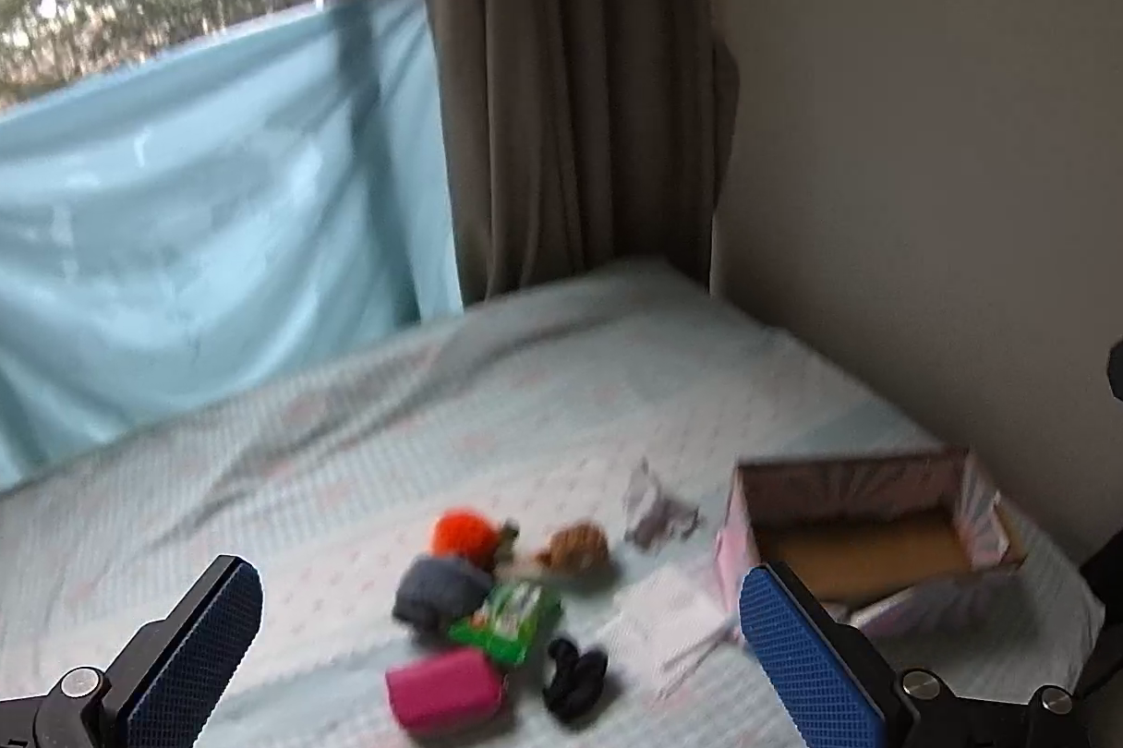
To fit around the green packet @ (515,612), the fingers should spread 61 millimetres.
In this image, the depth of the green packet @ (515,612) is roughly 537 millimetres.
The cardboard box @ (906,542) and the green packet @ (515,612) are 467 millimetres apart.
